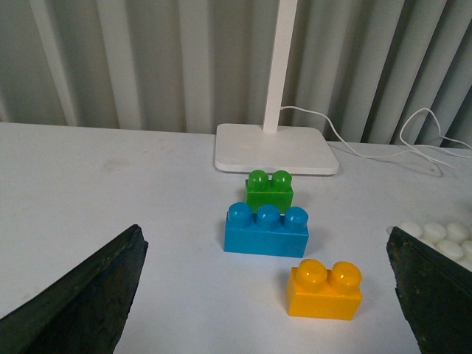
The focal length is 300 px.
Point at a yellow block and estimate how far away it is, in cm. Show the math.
Position in the image: (324, 290)
Edge pixels: (287, 286), (360, 292)
Span in pixels = √((360 − 287)² + (292 − 286)²) = 73 px
True span ≈ 6.7 cm
Depth = focal length × true span / span in pixels = 300 × 6.7 / 73 = 27.5 cm
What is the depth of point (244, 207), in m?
0.33
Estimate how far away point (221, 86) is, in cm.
64.0
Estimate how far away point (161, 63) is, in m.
0.62
